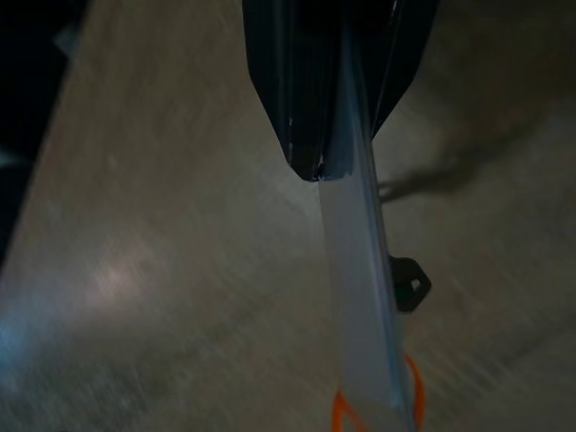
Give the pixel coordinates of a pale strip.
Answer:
(363, 276)

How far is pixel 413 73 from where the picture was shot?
72 millimetres

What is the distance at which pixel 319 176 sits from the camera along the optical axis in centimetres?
9.6

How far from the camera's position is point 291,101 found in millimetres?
73

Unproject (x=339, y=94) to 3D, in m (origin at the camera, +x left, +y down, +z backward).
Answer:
(-0.009, -0.021, -0.072)

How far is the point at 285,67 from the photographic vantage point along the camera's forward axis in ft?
0.223

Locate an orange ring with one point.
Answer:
(339,423)

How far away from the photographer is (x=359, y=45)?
0.216ft

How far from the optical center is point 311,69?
68 millimetres

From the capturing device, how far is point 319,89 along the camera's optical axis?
71 millimetres

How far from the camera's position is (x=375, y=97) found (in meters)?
0.072

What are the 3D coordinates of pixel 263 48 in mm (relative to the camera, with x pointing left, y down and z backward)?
(4, -27, -69)

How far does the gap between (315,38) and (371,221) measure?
0.030 m
